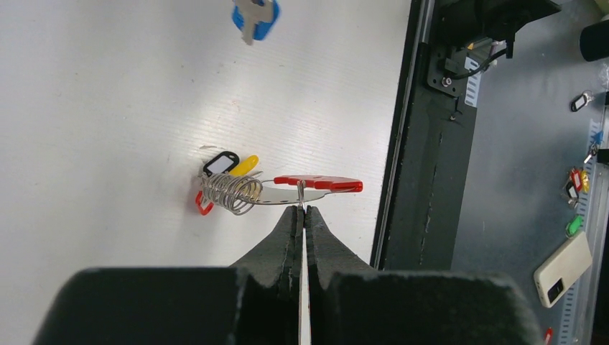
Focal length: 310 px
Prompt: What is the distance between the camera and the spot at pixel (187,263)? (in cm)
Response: 32.9

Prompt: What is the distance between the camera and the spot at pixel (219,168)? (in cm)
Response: 33.6

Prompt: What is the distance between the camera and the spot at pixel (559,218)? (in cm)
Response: 59.8

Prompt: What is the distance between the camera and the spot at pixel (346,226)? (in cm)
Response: 40.5

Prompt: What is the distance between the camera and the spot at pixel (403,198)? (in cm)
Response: 44.2

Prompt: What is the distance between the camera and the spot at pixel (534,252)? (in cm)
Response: 57.0

